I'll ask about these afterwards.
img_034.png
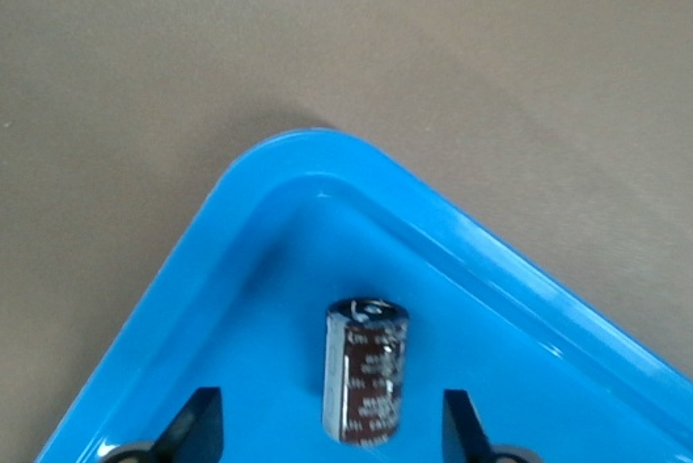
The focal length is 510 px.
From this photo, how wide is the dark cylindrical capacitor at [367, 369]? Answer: 0.027 m
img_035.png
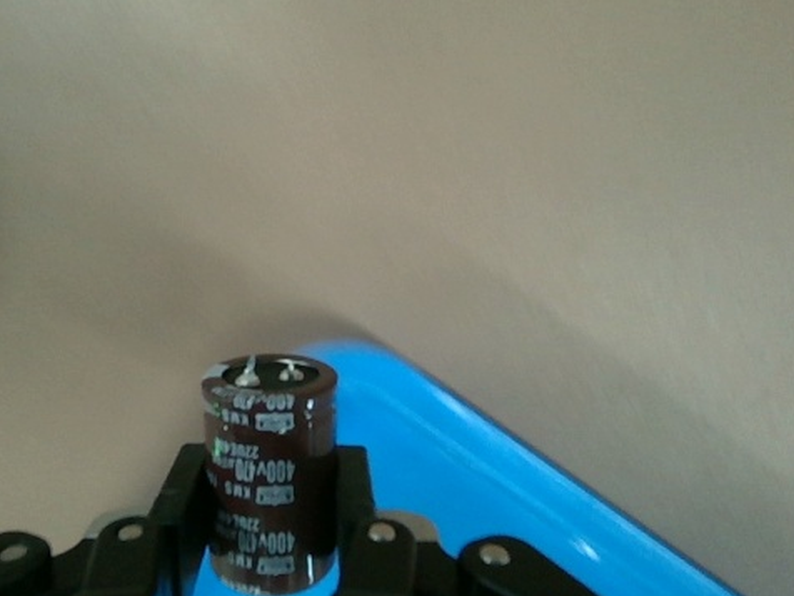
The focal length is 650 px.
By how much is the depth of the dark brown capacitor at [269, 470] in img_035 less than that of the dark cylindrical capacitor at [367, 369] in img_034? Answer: 0.039 m
